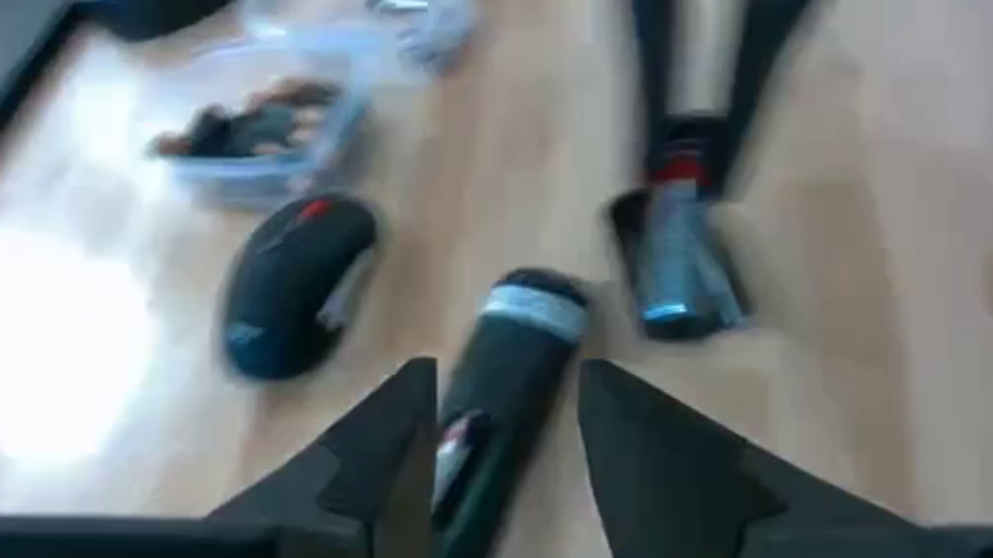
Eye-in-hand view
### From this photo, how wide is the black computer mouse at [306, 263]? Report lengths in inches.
2.3 inches.

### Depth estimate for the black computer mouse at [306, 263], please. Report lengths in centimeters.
29.6 centimeters.

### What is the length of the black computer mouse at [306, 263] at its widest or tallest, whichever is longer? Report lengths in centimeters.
9.8 centimeters.

